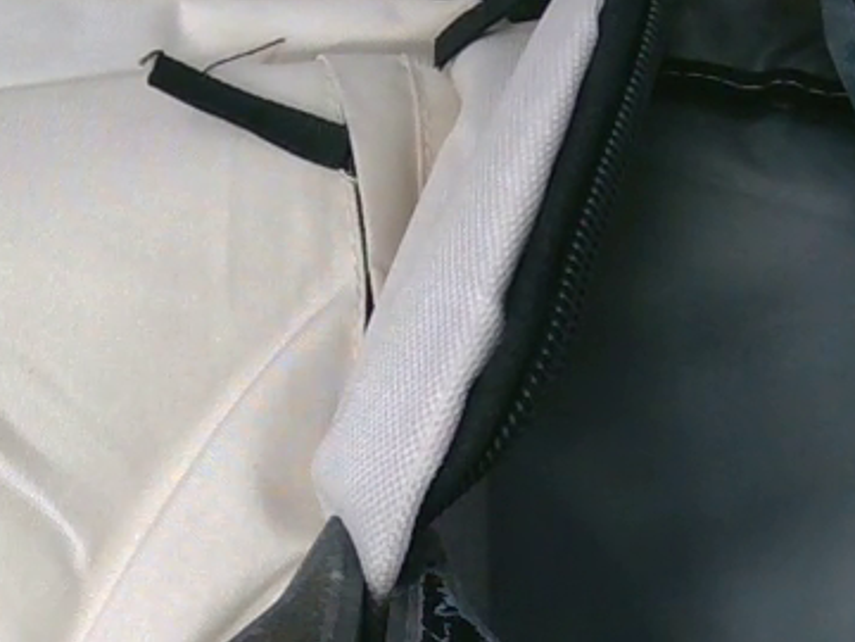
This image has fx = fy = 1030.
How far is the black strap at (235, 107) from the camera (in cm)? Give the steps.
Real size: about 6.1 cm
Edge pixels: (151, 74), (352, 153)
Apparent size = sqrt((352 - 151)^2 + (153 - 74)^2) = 216 px
Depth = focal length * real size / apparent size = 1030 * 6.1 / 216 = 29.1 cm
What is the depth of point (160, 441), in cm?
27.7
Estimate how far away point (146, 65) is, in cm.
28.1
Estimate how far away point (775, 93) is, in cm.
27.0
